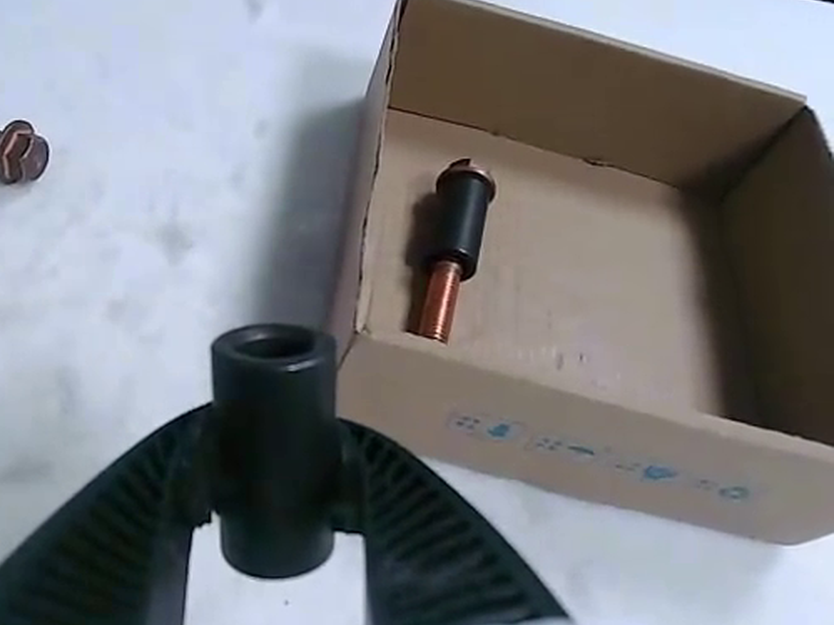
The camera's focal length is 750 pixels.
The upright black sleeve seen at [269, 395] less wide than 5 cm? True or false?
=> true
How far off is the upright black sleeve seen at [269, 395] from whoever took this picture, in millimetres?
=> 114 mm
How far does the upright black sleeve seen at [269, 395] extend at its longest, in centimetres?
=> 4 cm
